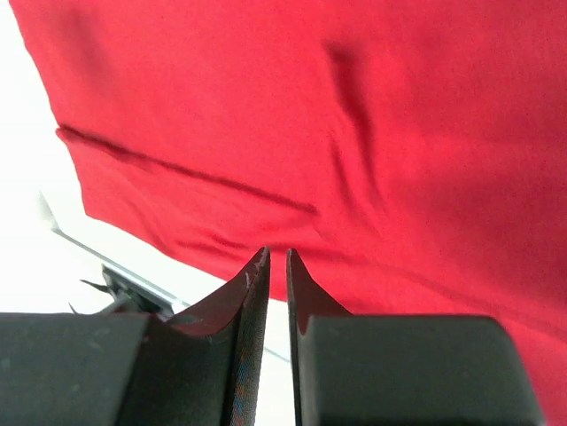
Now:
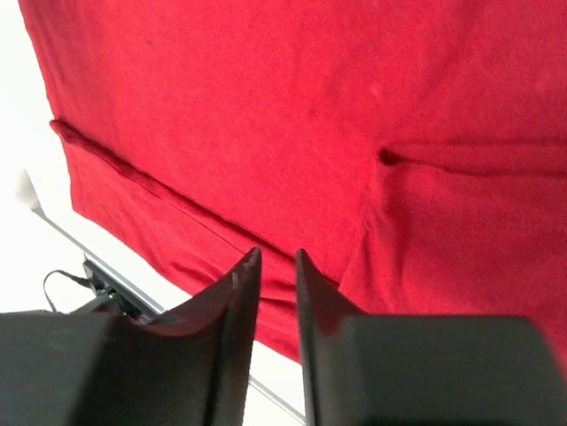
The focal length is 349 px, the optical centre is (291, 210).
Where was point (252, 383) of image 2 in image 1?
[267, 353]
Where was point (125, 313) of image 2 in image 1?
[143, 311]
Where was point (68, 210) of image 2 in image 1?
[82, 219]
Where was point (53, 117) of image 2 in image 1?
[58, 126]
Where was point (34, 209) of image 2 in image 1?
[54, 229]
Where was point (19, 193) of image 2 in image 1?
[41, 217]
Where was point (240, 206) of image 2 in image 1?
[225, 159]
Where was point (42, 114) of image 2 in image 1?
[48, 127]
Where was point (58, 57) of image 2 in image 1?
[54, 64]
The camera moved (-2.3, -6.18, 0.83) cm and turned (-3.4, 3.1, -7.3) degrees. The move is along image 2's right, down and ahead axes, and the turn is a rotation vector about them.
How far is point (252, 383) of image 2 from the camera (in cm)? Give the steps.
Match in image 1: (267, 353)
Lens distortion: small
With the camera's turn undone = (267, 353) rotated by (3.4, -3.1, 7.3) degrees = (232, 325)
Shift in y = 325 - 383 = -58 px
Pixels from centre = 325 - 210 = 115 px
Depth = (focal length * move down - pixels from centre * move ahead) / shift = (349 * (-6.18) - 115 * 0.83) / (-58) = (-2156.82 - 95.45) / (-58) = -2252.27 / (-58) = 38.8 cm
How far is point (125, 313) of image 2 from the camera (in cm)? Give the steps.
Match in image 1: (143, 311)
Lens distortion: small
With the camera's turn undone = (143, 311) rotated by (3.4, -3.1, 7.3) degrees = (112, 270)
Shift in y = 270 - 313 = -43 px
Pixels from centre = 270 - 210 = 60 px
Depth = (focal length * move down - pixels from centre * move ahead) / shift = (349 * (-6.18) - 60 * 0.83) / (-43) = (-2156.82 - 49.8) / (-43) = -2206.62 / (-43) = 51.3 cm
